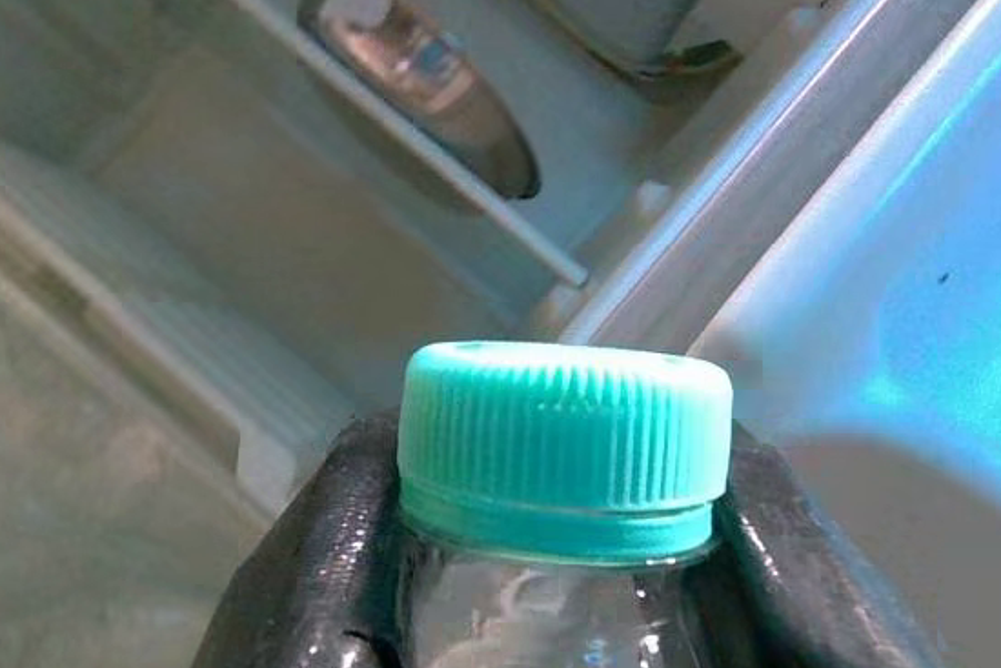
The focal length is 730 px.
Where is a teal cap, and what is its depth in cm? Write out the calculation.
Location: (546, 452)
Opposite edges: (400, 442), (727, 464)
Size in pixels = sqrt((727 - 400)**2 + (464 - 442)**2) = 328 px
Physical size ~ 3.1 cm
Depth = focal length * physical size / size in pixels = 730 * 3.1 / 328 = 6.9 cm
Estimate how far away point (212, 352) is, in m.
0.351
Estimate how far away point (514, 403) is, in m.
0.064
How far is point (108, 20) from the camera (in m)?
0.518
